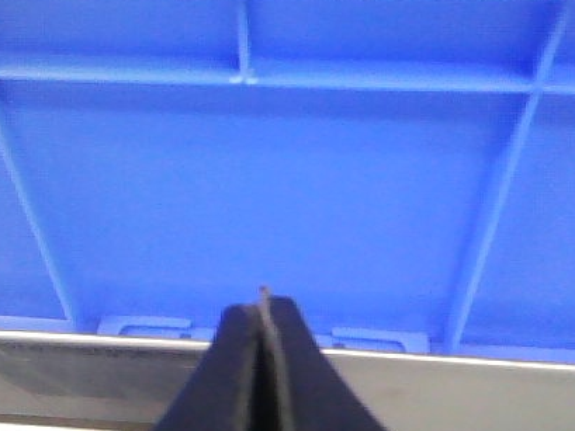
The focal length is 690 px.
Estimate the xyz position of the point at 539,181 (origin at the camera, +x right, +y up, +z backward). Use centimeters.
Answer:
(7.2, 1.0, -20.1)

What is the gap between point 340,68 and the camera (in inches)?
6.53

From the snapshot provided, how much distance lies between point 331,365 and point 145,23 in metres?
0.100

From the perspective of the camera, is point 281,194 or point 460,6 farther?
point 281,194

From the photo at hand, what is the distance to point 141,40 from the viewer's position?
6.43 inches

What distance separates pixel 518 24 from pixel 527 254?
93mm

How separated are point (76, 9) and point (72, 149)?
54 millimetres

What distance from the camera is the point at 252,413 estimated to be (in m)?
0.087

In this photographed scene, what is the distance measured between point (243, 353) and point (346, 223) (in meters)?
0.126

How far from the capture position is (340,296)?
0.244 m

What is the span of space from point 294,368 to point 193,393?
0.045 feet

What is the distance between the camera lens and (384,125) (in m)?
0.186

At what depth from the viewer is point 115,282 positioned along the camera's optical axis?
250 millimetres

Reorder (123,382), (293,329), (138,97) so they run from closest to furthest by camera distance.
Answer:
(293,329), (138,97), (123,382)

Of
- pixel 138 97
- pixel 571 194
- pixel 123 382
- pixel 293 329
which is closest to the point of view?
pixel 293 329

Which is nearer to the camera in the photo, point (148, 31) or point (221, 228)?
point (148, 31)

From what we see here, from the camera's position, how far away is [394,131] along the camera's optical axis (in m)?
0.187

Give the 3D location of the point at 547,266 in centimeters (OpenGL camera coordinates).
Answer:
(8.4, -1.6, -23.0)

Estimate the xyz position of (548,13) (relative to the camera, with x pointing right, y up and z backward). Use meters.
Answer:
(0.058, 0.045, -0.153)

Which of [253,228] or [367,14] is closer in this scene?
[367,14]

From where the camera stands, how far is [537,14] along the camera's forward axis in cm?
15.3

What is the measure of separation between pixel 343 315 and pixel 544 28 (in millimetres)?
129

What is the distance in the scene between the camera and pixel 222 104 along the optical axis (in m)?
0.182
